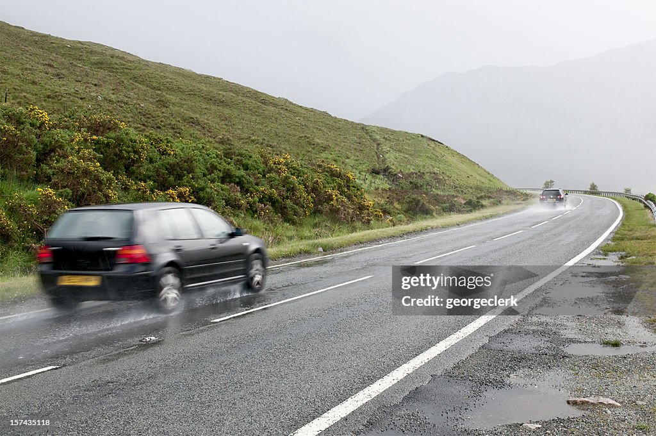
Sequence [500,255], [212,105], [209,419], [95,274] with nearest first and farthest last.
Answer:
[209,419]
[95,274]
[500,255]
[212,105]

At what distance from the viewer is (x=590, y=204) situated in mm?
45594

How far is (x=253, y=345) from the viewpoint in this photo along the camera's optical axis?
615 centimetres

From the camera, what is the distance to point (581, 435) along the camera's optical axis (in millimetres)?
3768

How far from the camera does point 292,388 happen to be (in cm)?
472

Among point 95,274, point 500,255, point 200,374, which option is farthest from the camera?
point 500,255

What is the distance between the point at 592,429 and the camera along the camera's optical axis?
387 centimetres

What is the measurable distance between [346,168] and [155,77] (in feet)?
78.7

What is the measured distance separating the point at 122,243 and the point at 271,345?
2.84 metres

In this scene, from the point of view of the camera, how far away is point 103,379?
4.95m

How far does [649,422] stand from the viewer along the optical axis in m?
3.96

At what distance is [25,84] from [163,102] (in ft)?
35.7

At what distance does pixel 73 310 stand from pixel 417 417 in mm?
5996

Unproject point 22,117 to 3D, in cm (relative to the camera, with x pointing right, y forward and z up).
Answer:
(-1028, 1780, 339)

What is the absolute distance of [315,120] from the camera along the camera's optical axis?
202 feet

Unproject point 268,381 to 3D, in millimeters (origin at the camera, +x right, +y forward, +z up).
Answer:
(-553, 4891, -1512)

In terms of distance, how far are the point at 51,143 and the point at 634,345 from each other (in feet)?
55.3

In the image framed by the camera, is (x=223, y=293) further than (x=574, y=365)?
Yes

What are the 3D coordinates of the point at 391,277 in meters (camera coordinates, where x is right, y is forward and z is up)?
(1.35, 11.32, -1.28)

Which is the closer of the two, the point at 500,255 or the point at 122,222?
the point at 122,222

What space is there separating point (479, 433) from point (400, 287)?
6251 mm

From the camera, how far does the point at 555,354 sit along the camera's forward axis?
5801 millimetres

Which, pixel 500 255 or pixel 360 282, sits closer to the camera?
pixel 360 282
